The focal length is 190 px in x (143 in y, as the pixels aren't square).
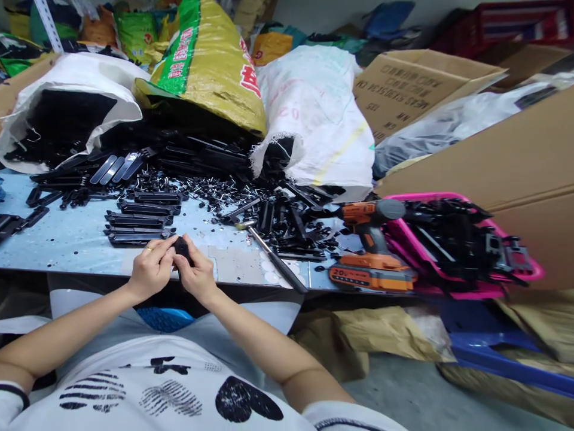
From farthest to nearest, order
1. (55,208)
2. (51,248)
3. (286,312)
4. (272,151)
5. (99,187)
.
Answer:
(272,151) > (286,312) > (99,187) > (55,208) > (51,248)

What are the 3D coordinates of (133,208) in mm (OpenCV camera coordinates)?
(-362, -26, 385)

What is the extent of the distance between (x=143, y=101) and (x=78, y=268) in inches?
23.72

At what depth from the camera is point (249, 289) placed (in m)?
0.517

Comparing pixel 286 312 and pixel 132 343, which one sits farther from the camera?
pixel 286 312

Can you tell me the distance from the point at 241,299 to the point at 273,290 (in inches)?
3.57

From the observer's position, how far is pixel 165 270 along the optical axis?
242 mm

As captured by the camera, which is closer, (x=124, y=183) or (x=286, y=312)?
(x=124, y=183)

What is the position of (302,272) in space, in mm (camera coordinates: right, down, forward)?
(32, 187, 562)

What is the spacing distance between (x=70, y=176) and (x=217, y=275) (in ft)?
1.722

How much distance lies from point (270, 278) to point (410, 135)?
0.941 metres

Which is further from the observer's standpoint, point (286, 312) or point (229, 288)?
point (286, 312)

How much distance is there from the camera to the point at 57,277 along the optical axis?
289 millimetres

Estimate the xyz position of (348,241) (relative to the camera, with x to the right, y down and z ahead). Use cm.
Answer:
(15.2, 10.0, 72.1)

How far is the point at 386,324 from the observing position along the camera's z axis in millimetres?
645

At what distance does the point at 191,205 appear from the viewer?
1.662 feet

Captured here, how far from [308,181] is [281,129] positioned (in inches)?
10.45

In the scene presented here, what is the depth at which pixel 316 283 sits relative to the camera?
0.561m

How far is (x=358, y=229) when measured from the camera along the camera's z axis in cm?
59.7

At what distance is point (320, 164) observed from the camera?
2.502ft

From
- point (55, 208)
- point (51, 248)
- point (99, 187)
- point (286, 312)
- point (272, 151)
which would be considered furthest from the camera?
point (272, 151)

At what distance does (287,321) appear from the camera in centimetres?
56.0

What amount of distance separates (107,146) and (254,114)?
1.583ft
